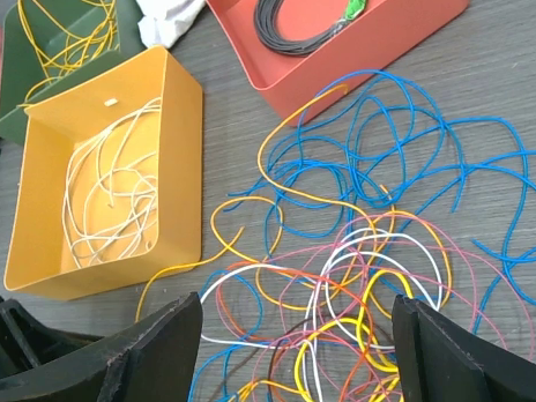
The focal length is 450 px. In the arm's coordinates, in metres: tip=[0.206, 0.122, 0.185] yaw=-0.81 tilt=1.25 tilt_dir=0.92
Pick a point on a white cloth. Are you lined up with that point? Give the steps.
White cloth: at (171, 2)
Going straight down, the gripper lands at: (416, 363)
Gap right in the image ≈ -0.212 m
Gap up in the image ≈ 0.369 m
Image right, in the arm's axes = (cos(yaw), sin(yaw)) = (cos(-0.81), sin(-0.81)) = (0.689, -0.724)
Image up, in the arm's axes = (-sin(yaw), cos(yaw)) = (0.724, 0.689)
Move = gap right · image right + gap up · image up = -0.212 · (0.689, -0.724) + 0.369 · (0.724, 0.689) = (0.121, 0.408) m
New position = tip + move = (0.206, 0.122) + (0.121, 0.408) = (0.327, 0.530) m
Distance to move = √(0.121² + 0.408²) = 0.426 m
Lined up (within 0.02 m)? 0.426 ≥ 0.02, so no
